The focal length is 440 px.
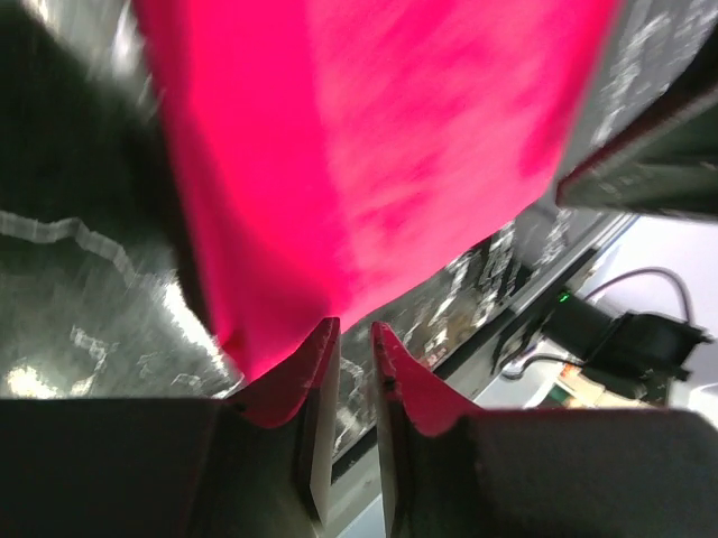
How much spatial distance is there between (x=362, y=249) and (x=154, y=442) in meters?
0.121

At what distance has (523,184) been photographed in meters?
0.226

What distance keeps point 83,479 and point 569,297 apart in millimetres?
517

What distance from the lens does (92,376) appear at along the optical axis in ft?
0.429

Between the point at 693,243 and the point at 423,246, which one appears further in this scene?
the point at 693,243

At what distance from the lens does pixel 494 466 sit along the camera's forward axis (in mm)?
31

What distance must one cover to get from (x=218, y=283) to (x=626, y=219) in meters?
0.612

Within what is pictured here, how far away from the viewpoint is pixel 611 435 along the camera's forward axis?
33 millimetres

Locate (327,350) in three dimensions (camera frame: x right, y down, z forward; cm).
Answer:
(-0.9, 2.0, 11.2)

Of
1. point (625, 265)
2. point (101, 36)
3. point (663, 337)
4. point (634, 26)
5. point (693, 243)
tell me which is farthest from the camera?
point (625, 265)

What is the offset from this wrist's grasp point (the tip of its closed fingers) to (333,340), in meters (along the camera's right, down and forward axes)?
(-0.006, 0.000, -0.026)

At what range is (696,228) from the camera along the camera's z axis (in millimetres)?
640

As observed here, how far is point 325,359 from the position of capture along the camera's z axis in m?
0.105

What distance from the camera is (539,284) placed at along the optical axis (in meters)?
0.451

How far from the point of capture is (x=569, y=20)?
0.173 meters

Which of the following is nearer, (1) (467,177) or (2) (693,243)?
(1) (467,177)

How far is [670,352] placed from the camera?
0.402 m

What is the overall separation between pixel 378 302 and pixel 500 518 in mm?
144

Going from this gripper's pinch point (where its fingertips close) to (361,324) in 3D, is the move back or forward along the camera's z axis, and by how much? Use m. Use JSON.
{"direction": "forward", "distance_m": 0.081}

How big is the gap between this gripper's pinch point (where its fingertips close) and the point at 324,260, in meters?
0.027

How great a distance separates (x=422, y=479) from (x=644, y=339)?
45.5 cm

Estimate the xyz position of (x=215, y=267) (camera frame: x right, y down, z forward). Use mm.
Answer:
(-42, -2, 127)

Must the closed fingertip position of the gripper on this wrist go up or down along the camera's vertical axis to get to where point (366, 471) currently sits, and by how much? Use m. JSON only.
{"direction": "down", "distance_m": 0.152}

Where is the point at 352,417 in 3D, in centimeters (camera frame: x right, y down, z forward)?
(-0.5, 9.7, 29.3)

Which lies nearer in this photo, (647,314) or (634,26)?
(634,26)

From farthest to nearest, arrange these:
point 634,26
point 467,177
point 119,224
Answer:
point 634,26, point 467,177, point 119,224
